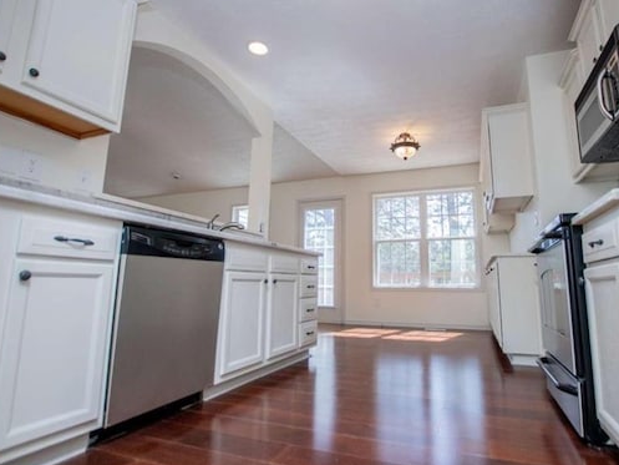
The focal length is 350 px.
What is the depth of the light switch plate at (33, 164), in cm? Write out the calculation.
Opposite edges: (31, 151), (31, 180)
True size ≈ 14.1 cm
Size in pixels = 180 - 151 = 29 px
Depth = focal length · true size / size in pixels = 350 · 14.1 / 29 = 170.2 cm
